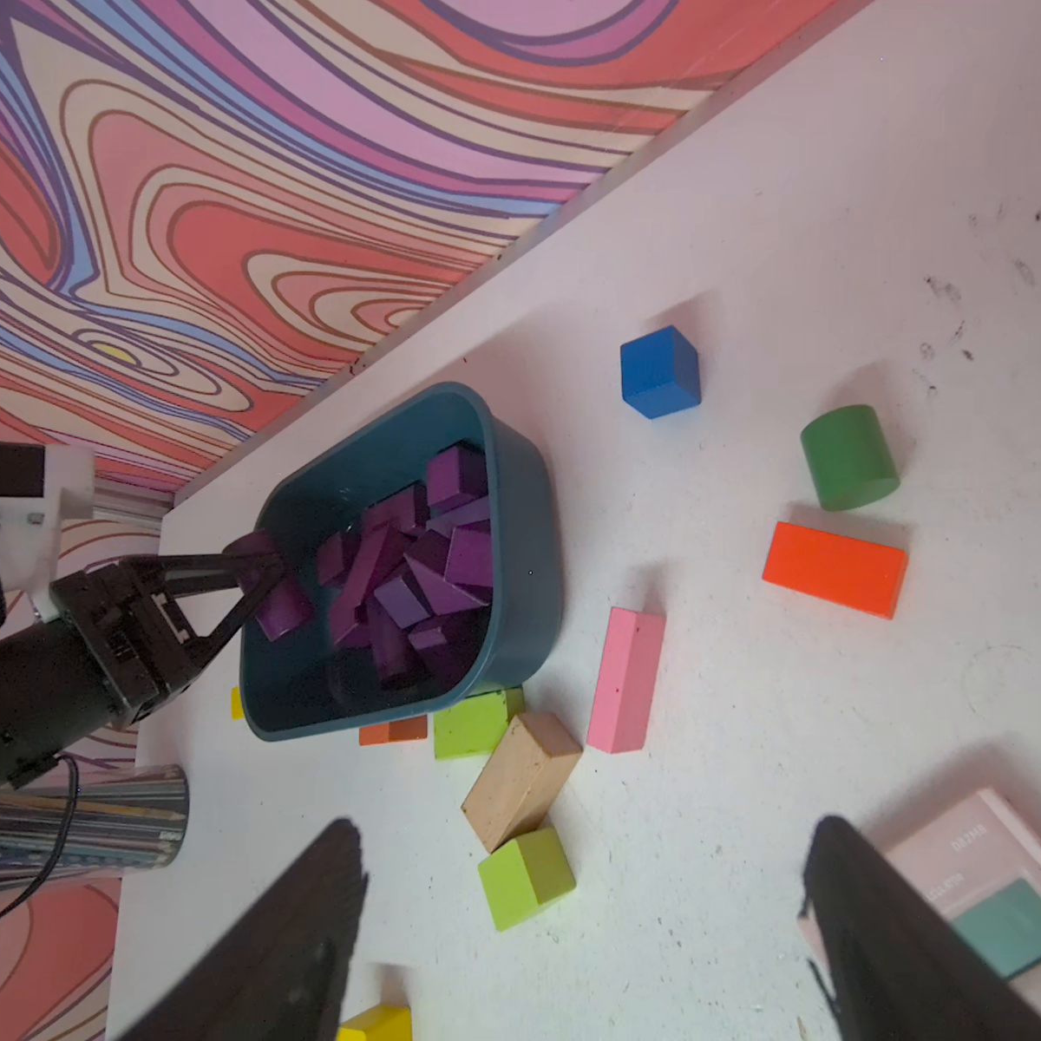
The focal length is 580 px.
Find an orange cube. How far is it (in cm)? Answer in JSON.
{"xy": [851, 572], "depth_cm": 23.3}
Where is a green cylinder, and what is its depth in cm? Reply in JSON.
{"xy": [846, 446], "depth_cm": 22.8}
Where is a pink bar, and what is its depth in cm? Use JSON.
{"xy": [620, 717], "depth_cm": 26.7}
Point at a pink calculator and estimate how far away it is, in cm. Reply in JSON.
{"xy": [978, 865], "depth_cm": 19.0}
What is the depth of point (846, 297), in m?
0.27
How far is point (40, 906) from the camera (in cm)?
58.9
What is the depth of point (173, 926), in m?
0.52
